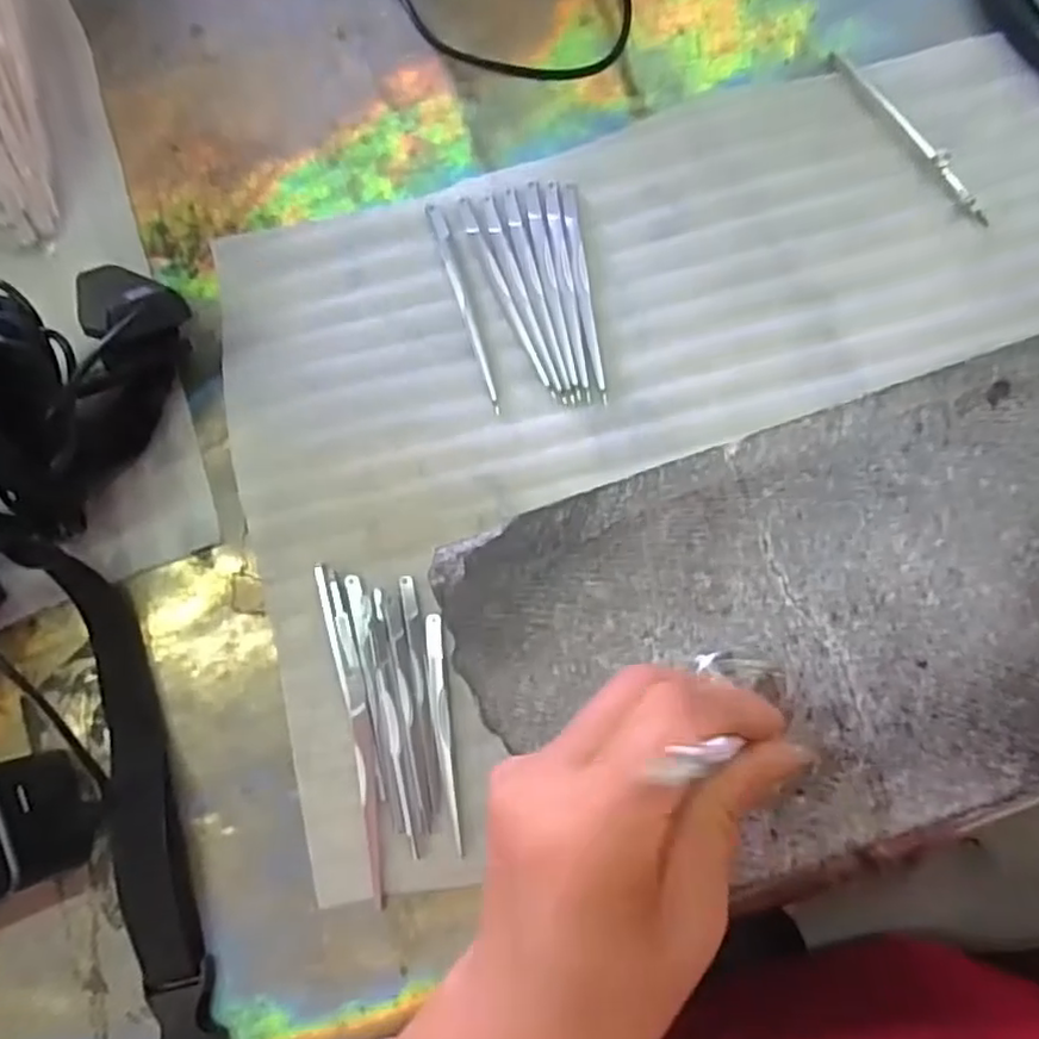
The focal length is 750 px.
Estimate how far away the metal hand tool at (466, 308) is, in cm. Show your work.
Edge pixels: (431, 204), (498, 414)
Real size across the view: about 10.5 cm
Size in the image = sqrt((498 - 431)^2 + (414 - 204)^2) = 220 px
Depth = focal length * real size / size in the image = 750 * 10.5 / 220 = 35.8 cm
